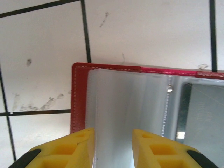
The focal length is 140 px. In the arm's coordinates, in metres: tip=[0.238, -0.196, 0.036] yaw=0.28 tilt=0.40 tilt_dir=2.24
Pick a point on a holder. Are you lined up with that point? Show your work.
Holder: pixel (79, 95)
Where the gripper would land: (117, 122)
Offset right in the image: about -0.036 m
Offset up in the image: about 0.023 m
Image right, in the arm's axes = (cos(yaw), sin(yaw)) = (cos(0.28), sin(0.28)) = (0.961, 0.276)
Image up, in the arm's axes = (-sin(yaw), cos(yaw)) = (-0.276, 0.961)
Move = offset right * image right + offset up * image up = -0.036 * (0.961, 0.276) + 0.023 * (-0.276, 0.961) = (-0.041, 0.012) m
Goal = tip + move = (0.238, -0.196) + (-0.041, 0.012) = (0.197, -0.184) m
Length of the move = sqrt((-0.041)^2 + 0.012^2) = 0.043 m
Lined up (within 0.02 m)? 0.043 >= 0.02, so no
